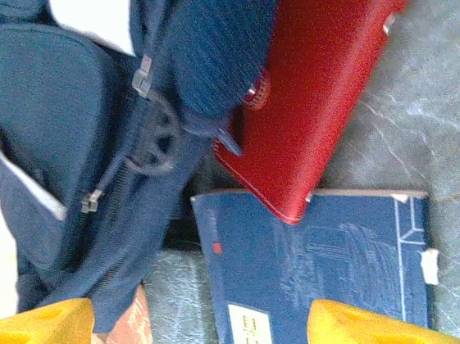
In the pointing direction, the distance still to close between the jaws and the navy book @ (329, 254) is two inches.
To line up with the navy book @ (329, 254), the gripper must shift right.
